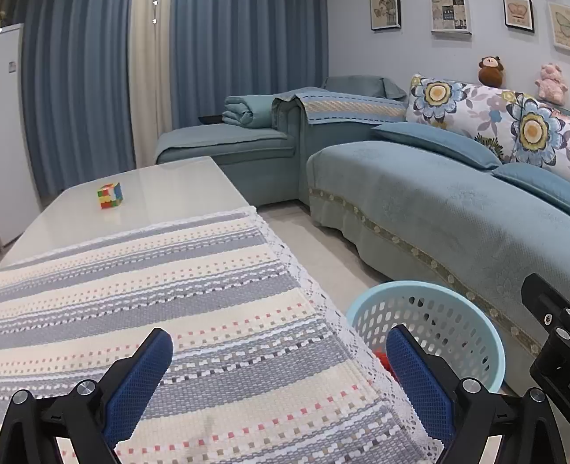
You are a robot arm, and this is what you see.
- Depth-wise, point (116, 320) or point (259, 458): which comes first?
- Point (259, 458).
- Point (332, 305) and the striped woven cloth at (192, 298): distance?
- Around 0.174 meters.
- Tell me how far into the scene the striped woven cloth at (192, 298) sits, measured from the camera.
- Around 0.322 meters.
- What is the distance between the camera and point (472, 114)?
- Around 0.947 meters.
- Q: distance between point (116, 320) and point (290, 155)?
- Around 1.267 meters.
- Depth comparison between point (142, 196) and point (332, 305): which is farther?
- Point (142, 196).
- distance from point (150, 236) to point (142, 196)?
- Around 0.284 meters.
